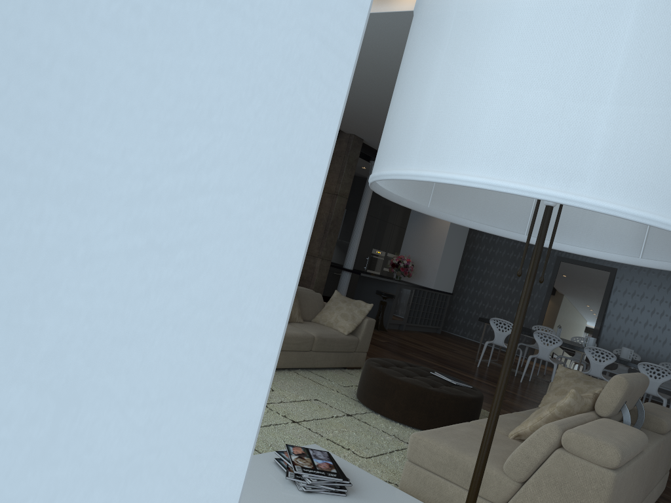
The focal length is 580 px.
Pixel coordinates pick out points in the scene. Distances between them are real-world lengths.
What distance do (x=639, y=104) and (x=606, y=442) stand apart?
2265mm

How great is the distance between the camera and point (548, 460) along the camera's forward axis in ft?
8.91

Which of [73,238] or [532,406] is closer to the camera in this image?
[73,238]

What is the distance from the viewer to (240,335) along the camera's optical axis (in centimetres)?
26

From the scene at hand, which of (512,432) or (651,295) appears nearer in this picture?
(512,432)

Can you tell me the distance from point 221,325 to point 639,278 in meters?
12.7

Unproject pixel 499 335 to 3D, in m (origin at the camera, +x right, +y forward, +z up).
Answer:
(2.53, 8.97, -1.29)

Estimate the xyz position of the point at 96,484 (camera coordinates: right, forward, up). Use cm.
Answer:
(-9, 22, -9)

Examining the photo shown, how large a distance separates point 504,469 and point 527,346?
785cm

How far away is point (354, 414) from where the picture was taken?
450 centimetres

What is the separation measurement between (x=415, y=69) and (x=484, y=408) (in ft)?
18.6

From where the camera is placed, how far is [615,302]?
11.6 m

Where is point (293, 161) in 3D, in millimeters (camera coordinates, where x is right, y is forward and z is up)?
(-19, 263, 41)

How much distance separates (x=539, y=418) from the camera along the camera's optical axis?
3402 millimetres

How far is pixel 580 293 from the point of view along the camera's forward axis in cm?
1196

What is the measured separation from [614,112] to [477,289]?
12964mm

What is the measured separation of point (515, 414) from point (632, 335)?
8415 mm

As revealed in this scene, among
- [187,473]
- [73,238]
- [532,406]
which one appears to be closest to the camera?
[73,238]

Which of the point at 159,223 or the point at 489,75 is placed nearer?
the point at 159,223

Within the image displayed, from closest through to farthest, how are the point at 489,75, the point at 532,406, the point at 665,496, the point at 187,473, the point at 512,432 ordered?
the point at 187,473 → the point at 489,75 → the point at 512,432 → the point at 665,496 → the point at 532,406

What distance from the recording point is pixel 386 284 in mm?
11120

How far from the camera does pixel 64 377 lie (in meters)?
0.20

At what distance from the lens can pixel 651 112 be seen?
771mm
